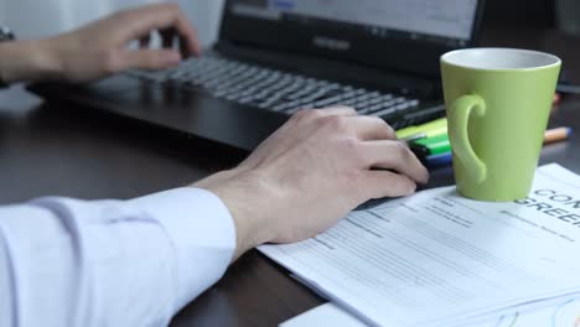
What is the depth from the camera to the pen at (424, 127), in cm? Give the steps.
Opposite edges: (398, 137), (447, 124)
True size parallel to the image plane ≈ 4.2 cm
Size in the image = sqrt((447 - 398)^2 + (137 - 124)^2) = 51 px
Focal length ≈ 1380 px
Depth = focal length * true size / size in the image = 1380 * 4.2 / 51 = 113.6 cm
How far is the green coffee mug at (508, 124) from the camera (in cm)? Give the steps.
Opposite edges: (500, 48), (500, 201)
True size parallel to the image plane ≈ 11.5 cm
Size in the image = 201 - 48 = 153 px
Depth = focal length * true size / size in the image = 1380 * 11.5 / 153 = 103.7 cm
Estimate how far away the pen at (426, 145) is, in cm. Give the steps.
Opposite edges: (410, 149), (449, 140)
True size parallel to the image plane ≈ 3.2 cm
Size in the image = sqrt((449 - 410)^2 + (149 - 140)^2) = 40 px
Depth = focal length * true size / size in the image = 1380 * 3.2 / 40 = 110.4 cm
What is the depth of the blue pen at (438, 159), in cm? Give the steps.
Opposite edges: (424, 164), (452, 157)
True size parallel to the image plane ≈ 2.3 cm
Size in the image = sqrt((452 - 424)^2 + (164 - 157)^2) = 29 px
Depth = focal length * true size / size in the image = 1380 * 2.3 / 29 = 109.4 cm
